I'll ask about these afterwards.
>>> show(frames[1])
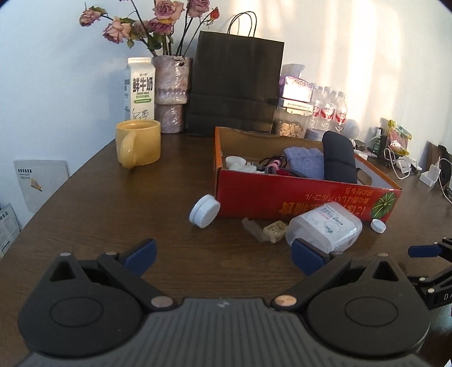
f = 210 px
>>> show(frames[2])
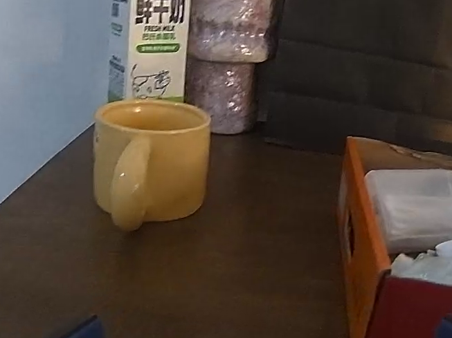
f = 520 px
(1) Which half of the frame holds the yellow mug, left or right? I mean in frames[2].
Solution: left
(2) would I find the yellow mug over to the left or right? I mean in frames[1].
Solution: left
